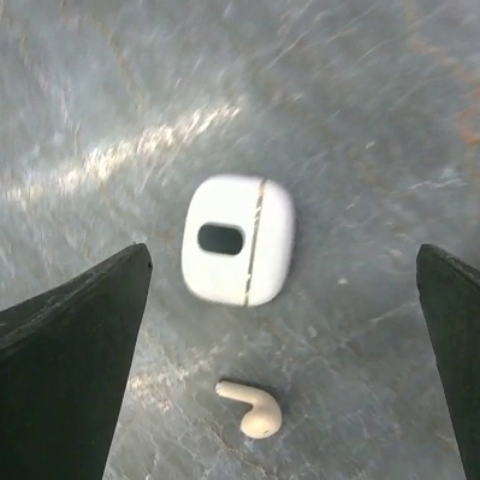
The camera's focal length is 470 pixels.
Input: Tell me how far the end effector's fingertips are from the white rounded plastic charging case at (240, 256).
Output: About 42 mm straight-line.
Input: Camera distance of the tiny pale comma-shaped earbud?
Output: I'd estimate 197 mm.
